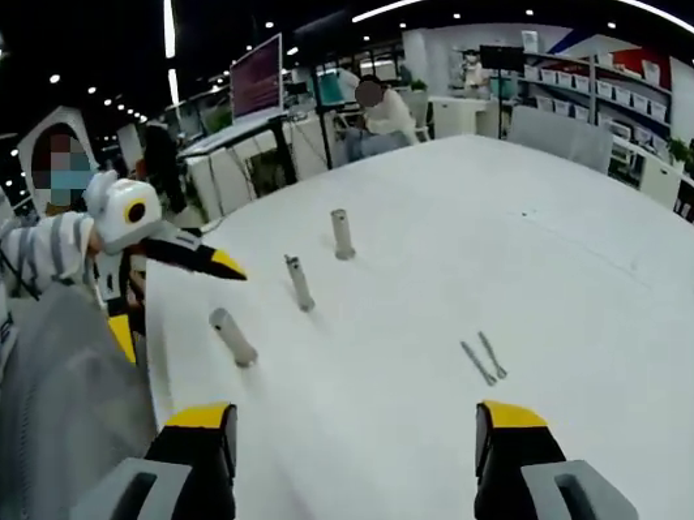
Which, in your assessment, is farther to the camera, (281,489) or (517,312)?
(517,312)

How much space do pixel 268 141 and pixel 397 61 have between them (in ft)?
14.681

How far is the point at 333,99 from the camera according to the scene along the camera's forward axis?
5.653 feet

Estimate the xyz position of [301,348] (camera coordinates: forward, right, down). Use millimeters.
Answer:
(256, -44, 85)

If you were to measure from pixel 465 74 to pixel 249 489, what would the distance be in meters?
5.118

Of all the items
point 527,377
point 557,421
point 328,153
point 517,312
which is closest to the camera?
point 557,421

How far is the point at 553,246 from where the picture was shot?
0.323m

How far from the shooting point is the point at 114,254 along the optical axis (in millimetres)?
215

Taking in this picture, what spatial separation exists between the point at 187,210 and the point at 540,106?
5.825 metres

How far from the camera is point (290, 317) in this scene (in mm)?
293

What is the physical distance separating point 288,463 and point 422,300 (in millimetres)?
205

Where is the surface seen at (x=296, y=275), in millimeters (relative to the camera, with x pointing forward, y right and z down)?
(273, -50, 15)

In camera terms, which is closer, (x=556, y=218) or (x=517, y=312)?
(x=517, y=312)

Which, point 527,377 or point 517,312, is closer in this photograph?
point 527,377

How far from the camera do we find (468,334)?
0.237 meters

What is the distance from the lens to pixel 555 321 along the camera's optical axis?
224 millimetres

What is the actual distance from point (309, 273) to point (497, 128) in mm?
3917

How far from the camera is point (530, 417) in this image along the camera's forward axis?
0.074 metres

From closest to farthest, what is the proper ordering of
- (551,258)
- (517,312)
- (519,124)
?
(517,312) → (551,258) → (519,124)

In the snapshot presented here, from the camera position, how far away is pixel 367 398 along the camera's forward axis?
0.666ft

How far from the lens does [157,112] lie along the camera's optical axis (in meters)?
3.689

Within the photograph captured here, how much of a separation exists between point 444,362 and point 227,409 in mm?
188

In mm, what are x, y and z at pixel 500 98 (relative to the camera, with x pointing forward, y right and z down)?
(2778, 1987, -2185)
